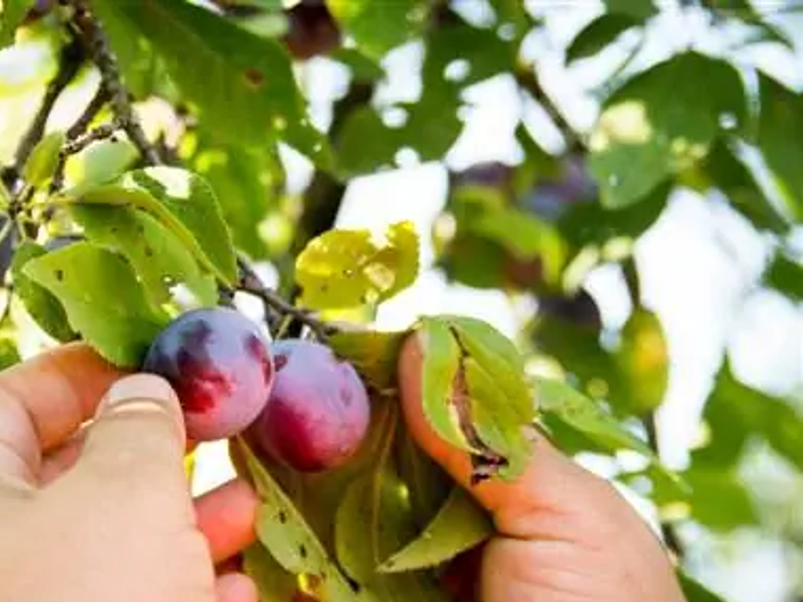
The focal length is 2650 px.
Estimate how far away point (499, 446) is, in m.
0.673
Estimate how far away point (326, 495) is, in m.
0.726
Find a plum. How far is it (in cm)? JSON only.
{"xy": [214, 370], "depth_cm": 64.0}
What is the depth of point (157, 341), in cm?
65.0
